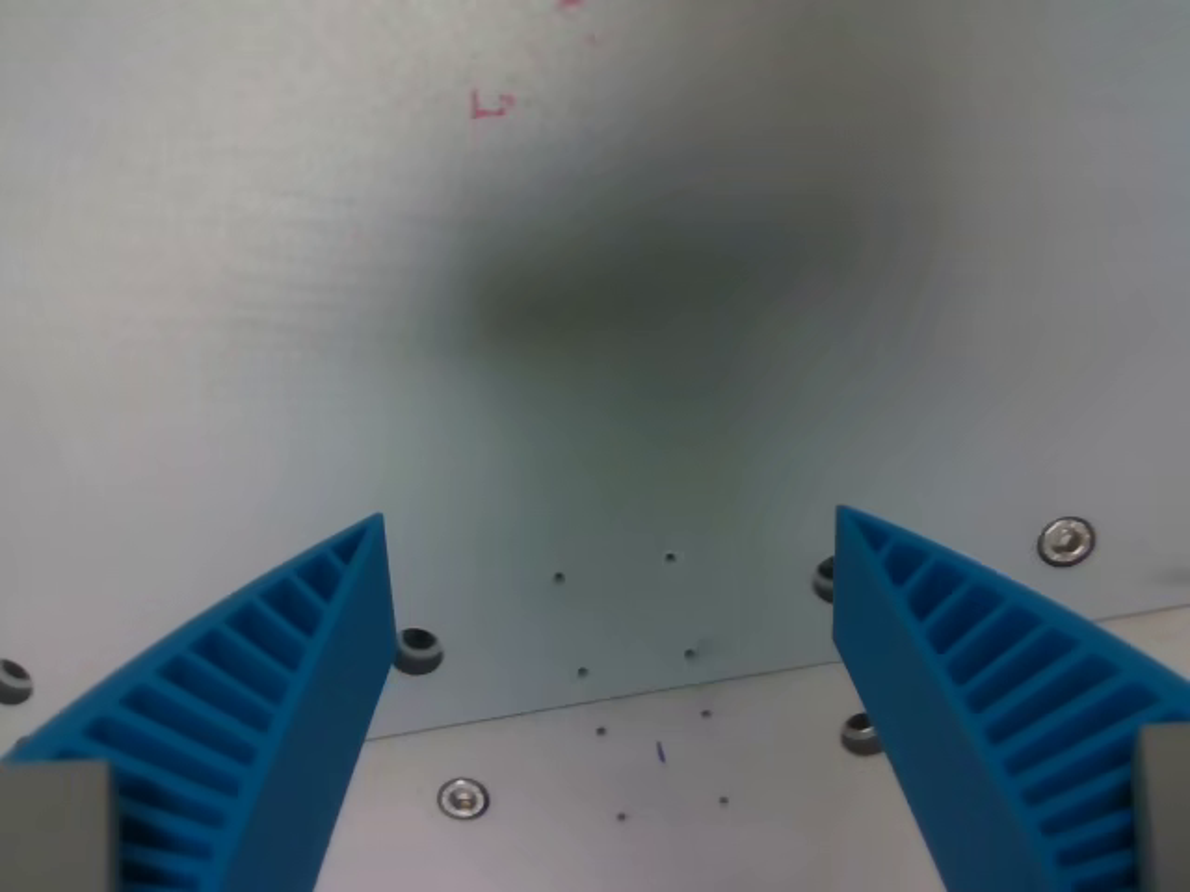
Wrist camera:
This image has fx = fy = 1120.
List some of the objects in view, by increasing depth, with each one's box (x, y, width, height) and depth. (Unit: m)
- silver metal screw: [1038, 517, 57, 50]; 0.363 m
- black rubber grommet: [813, 556, 22, 48]; 0.366 m
- black rubber grommet: [394, 628, 50, 48]; 0.376 m
- black rubber grommet: [0, 660, 33, 44]; 0.385 m
- silver metal screw: [840, 712, 43, 44]; 0.389 m
- silver metal screw: [437, 777, 52, 43]; 0.398 m

